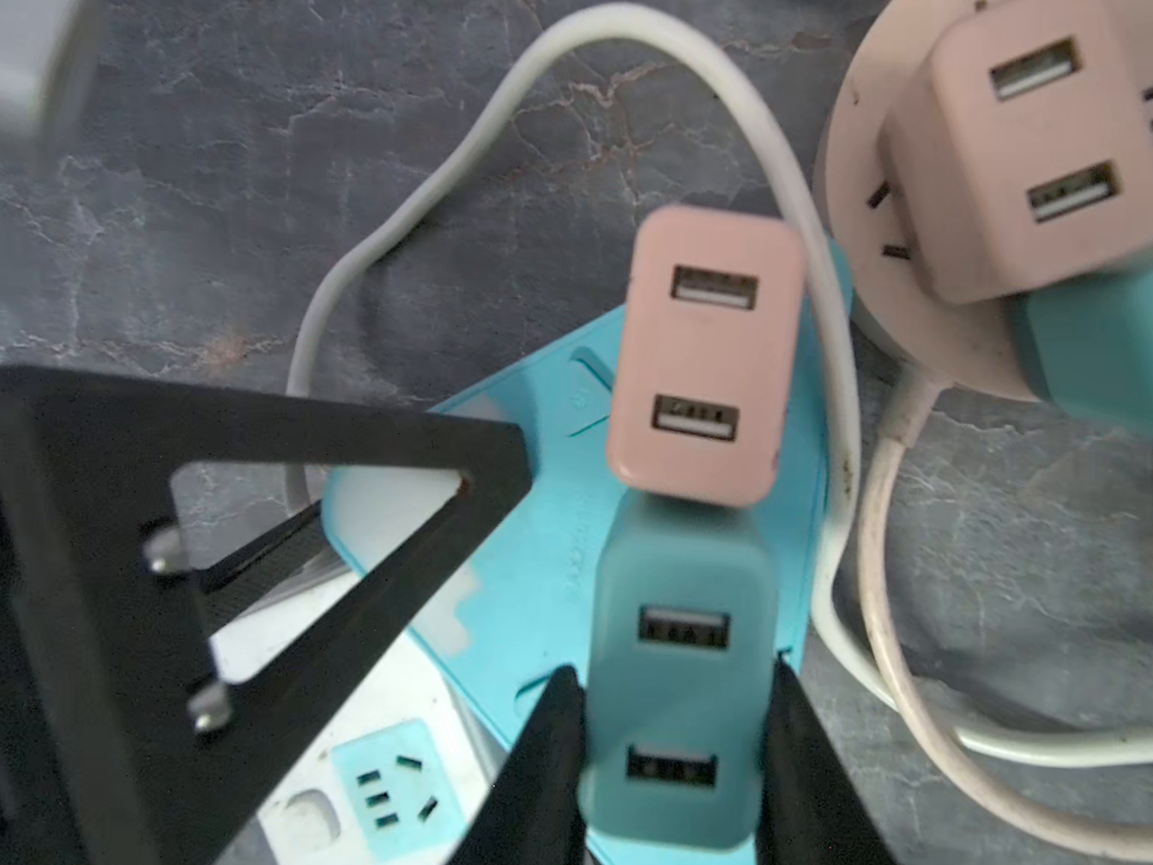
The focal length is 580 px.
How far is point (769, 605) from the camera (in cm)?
7.6
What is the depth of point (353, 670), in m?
0.095
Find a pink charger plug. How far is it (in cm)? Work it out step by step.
Pixel: (719, 266)
Endpoints: (621, 343), (791, 368)
Size in pixels = sqrt((791 - 621)**2 + (368 - 343)**2) = 172 px
True size ~ 2.3 cm
Depth = focal length * true size / size in pixels = 580 * 2.3 / 172 = 7.8 cm
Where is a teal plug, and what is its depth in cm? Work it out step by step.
Pixel: (679, 680)
Endpoints: (589, 662), (771, 679)
Size in pixels = sqrt((771 - 589)**2 + (679 - 662)**2) = 183 px
True size ~ 2.4 cm
Depth = focal length * true size / size in pixels = 580 * 2.4 / 183 = 7.6 cm
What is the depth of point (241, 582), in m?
0.137
